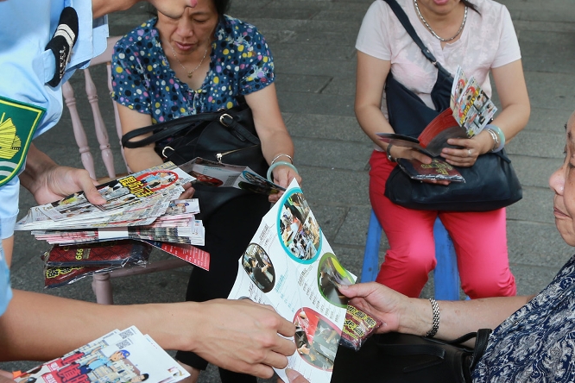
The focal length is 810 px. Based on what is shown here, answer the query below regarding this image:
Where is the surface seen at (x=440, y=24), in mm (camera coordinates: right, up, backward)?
(592, 645, -3076)

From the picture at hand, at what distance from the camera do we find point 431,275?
139 inches

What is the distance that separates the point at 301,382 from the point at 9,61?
913mm

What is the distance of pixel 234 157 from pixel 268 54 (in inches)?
16.1

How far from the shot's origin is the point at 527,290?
3.26 metres

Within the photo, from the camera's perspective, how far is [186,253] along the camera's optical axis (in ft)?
6.99

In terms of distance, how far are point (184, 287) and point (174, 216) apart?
4.63 ft

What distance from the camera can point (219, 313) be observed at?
5.39 feet

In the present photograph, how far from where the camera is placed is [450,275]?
2.97 metres

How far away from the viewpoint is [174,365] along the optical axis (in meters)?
1.41

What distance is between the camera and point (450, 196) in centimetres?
273

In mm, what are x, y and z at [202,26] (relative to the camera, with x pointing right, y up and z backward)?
(-294, 571, -2743)

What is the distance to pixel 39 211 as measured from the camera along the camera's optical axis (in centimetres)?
205

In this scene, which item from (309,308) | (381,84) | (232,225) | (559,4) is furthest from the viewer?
(559,4)

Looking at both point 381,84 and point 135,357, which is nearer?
point 135,357

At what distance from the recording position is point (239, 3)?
8.05 meters

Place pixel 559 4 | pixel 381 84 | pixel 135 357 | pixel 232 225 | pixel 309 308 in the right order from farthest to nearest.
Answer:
1. pixel 559 4
2. pixel 381 84
3. pixel 232 225
4. pixel 309 308
5. pixel 135 357

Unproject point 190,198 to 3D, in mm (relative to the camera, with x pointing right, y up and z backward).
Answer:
(-287, -20, -2385)

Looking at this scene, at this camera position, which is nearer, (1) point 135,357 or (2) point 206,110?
(1) point 135,357

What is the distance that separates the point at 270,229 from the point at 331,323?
30cm

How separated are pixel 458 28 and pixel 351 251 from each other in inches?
42.7

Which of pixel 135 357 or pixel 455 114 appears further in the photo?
pixel 455 114

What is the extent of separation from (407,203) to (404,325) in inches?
26.7
